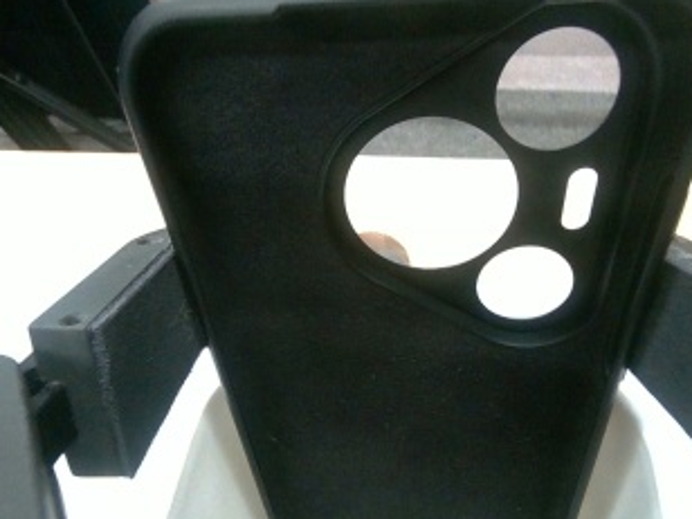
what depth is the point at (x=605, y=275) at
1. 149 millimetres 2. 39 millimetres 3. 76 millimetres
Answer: 3
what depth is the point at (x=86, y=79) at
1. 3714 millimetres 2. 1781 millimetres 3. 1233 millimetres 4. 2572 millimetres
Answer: 3
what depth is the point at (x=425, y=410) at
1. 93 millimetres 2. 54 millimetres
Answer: 1
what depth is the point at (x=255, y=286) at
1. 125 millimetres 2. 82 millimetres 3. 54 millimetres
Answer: 2
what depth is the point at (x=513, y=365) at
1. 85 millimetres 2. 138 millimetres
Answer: 1
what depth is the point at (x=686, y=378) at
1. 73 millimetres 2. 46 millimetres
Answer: 1
